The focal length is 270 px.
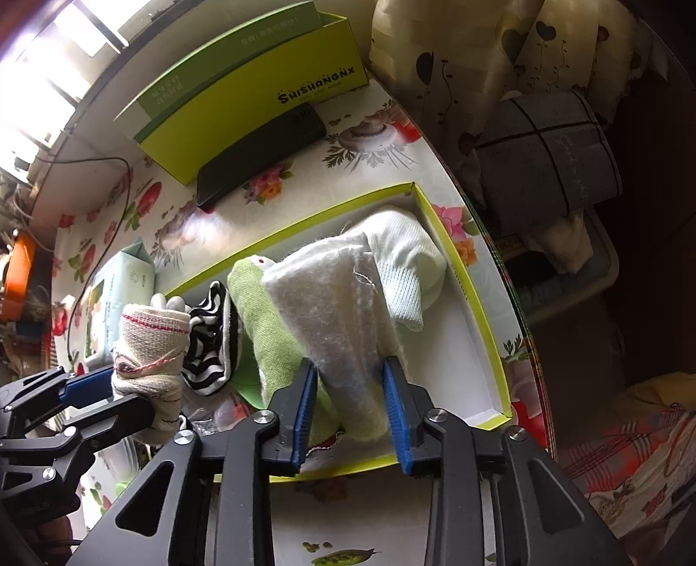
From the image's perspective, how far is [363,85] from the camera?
25.4 cm

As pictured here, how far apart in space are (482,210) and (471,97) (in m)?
0.210

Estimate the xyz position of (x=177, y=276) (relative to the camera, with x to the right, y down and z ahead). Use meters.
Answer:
(-0.182, -0.021, 0.244)

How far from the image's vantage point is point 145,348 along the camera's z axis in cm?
10.5

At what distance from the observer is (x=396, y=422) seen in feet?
0.274

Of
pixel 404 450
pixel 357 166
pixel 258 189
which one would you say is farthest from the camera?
pixel 258 189

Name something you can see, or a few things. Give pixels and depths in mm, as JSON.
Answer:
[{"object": "white sock", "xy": [405, 261], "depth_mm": 140}, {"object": "white rolled towel", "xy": [335, 305], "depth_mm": 104}]

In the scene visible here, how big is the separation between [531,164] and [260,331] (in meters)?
0.466

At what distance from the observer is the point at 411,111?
10.75 inches

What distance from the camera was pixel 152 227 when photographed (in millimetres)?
291

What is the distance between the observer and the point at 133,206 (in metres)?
0.338

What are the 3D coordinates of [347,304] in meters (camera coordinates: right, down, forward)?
(0.000, 0.003, 0.106)

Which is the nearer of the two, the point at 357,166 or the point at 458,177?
the point at 357,166

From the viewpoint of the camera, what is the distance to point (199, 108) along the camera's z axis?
0.205 meters

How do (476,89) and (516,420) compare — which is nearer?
(516,420)

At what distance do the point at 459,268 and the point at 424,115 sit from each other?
26.7 centimetres

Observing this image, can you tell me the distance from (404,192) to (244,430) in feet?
0.518

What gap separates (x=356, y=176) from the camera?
21.3cm
